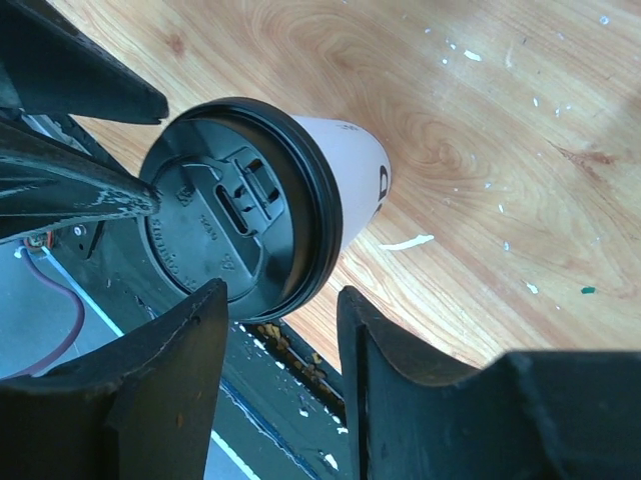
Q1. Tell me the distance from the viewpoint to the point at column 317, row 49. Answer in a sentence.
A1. Along the camera's viewing axis, the point at column 317, row 49 is 25.1 cm out.

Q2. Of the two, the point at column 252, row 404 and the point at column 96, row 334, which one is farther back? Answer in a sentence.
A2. Of the pair the point at column 252, row 404 and the point at column 96, row 334, the one farther out is the point at column 96, row 334.

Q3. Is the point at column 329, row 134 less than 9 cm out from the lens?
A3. no

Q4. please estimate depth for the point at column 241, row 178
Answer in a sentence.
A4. By my estimate, the point at column 241, row 178 is 14.6 cm from the camera.

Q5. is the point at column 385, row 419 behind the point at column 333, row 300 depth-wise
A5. no

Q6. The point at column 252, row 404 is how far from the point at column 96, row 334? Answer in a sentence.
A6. The distance from the point at column 96, row 334 to the point at column 252, row 404 is 19.4 cm.

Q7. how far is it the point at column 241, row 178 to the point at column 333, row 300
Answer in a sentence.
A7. Going straight from the point at column 241, row 178 to the point at column 333, row 300 covers 16.6 cm.

